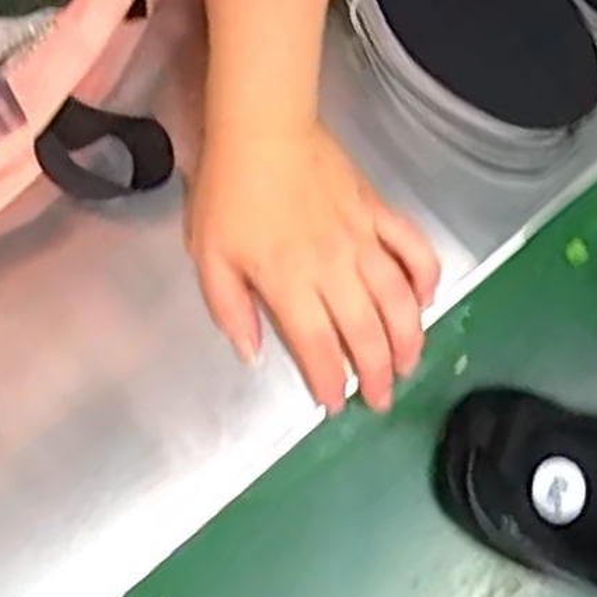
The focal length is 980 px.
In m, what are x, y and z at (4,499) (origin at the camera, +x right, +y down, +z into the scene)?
(-0.218, 0.147, 0.772)

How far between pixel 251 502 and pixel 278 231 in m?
0.128

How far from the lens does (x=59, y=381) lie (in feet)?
2.253

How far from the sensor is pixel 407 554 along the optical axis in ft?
1.505

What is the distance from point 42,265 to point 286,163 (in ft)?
0.597

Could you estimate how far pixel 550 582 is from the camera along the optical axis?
0.456 meters

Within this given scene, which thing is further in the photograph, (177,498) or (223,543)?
(177,498)

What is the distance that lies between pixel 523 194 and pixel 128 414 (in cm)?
41.9

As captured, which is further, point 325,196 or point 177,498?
point 177,498

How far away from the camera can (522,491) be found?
40.0cm

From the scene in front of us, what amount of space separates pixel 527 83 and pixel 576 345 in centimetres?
13.9

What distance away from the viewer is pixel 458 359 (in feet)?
1.570

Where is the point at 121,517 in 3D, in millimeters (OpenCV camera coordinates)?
(-138, 170, 808)

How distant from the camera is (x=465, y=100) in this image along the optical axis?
1.355 ft

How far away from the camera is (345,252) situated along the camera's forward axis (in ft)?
1.408

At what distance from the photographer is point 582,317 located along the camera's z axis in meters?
0.483

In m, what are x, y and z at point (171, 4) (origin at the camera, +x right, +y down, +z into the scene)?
(-0.065, -0.151, 0.497)

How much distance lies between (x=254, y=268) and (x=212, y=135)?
6.0 centimetres

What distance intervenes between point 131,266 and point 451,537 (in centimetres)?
25.0

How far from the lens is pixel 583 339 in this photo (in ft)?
1.576
